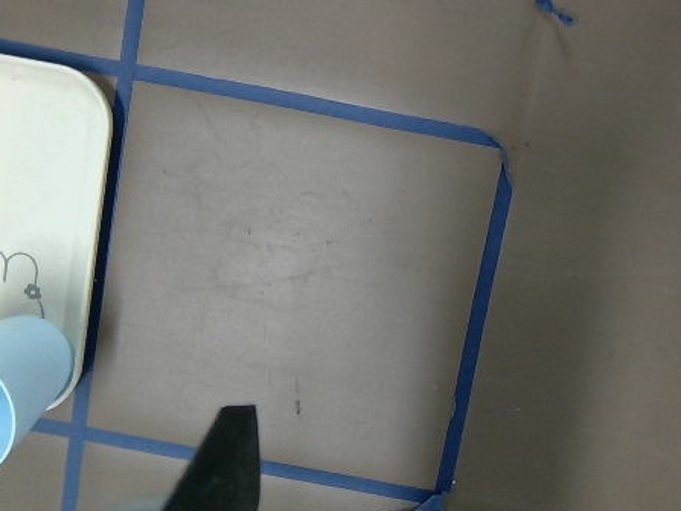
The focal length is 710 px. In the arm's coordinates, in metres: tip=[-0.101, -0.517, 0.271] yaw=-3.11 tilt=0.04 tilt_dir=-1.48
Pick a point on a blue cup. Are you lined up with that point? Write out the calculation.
Blue cup: pixel (0, 374)
Spot straight below the gripper: (450, 223)
Offset right in the picture ≈ -0.240 m
Offset up in the picture ≈ -0.063 m
Picture right, in the arm's axes = (cos(yaw), sin(yaw)) = (cos(-3.11), sin(-3.11)) = (-1.000, -0.032)
Picture up, in the arm's axes = (-sin(yaw), cos(yaw)) = (0.032, -1.000)
Move = offset right · picture right + offset up · picture up = -0.240 · (-1.000, -0.032) + (-0.063) · (0.032, -1.000) = (0.238, 0.071) m
Target = tip + move = (-0.101, -0.517) + (0.238, 0.071) = (0.137, -0.446) m
Distance to move = √(0.238² + 0.071²) = 0.248 m
Lined up (within 0.02 m)? 0.248 ≥ 0.02, so no
